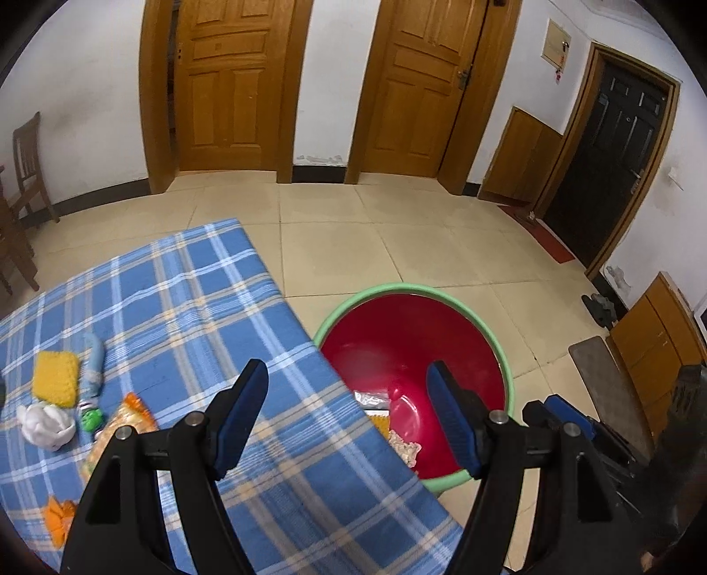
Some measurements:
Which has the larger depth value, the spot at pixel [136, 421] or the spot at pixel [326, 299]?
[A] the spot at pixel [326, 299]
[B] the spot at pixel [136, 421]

A

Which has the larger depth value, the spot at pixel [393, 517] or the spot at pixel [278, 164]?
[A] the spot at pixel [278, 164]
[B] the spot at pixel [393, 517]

A

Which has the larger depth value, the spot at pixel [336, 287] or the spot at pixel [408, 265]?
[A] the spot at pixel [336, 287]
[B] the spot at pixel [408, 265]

B

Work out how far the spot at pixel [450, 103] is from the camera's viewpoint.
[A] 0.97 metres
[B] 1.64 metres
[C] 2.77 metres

B

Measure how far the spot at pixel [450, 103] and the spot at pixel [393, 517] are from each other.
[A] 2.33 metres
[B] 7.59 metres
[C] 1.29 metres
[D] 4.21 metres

A

